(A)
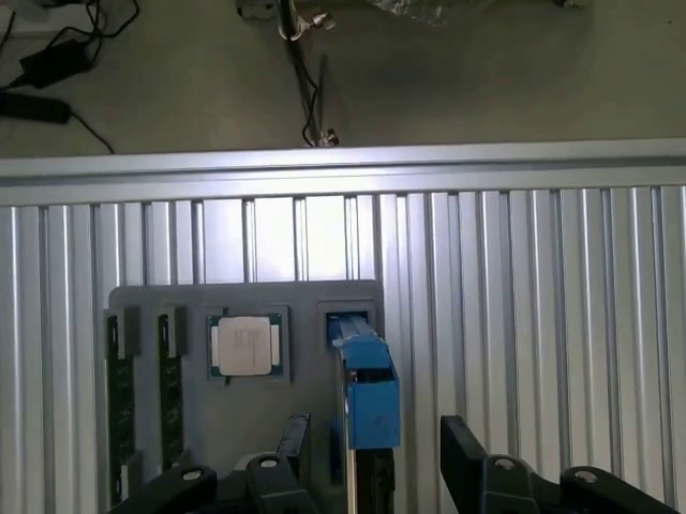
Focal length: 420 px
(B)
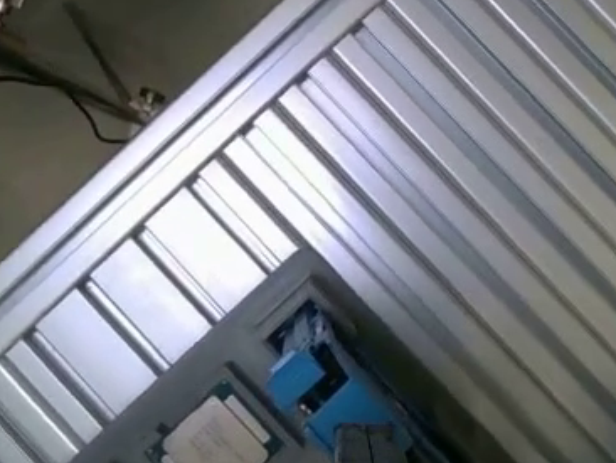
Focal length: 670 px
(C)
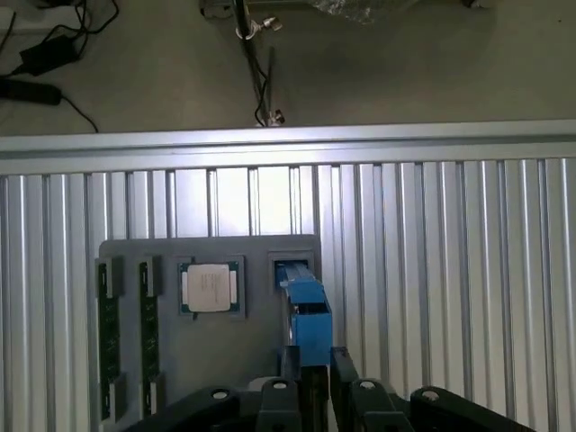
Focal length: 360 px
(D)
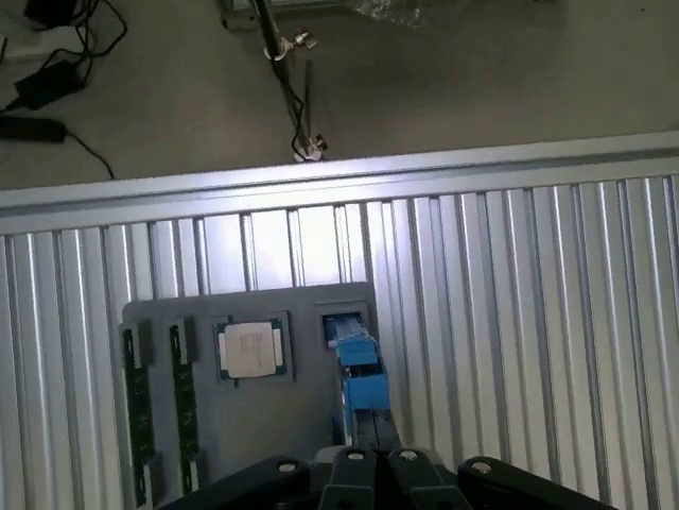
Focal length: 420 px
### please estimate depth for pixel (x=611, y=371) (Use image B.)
That's 34.8 centimetres.

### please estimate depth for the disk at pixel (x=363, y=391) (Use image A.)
I'd say 16.1 centimetres.

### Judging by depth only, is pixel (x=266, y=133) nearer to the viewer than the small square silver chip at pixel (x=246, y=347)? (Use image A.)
no

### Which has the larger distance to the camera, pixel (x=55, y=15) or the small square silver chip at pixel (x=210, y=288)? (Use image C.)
The farther one is pixel (x=55, y=15).

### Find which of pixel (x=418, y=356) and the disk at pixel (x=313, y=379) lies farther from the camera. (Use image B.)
It's pixel (x=418, y=356).

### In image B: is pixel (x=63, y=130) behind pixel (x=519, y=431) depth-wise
yes

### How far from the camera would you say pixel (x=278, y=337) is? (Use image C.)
Approximately 32.4 centimetres.

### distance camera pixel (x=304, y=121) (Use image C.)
Pixel (x=304, y=121) sits about 116.8 centimetres away.

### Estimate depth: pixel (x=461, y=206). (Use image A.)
Depth: 32.6 centimetres.

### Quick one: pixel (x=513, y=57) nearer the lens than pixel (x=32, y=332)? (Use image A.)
no

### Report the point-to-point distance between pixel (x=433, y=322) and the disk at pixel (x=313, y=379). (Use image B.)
17.5 centimetres

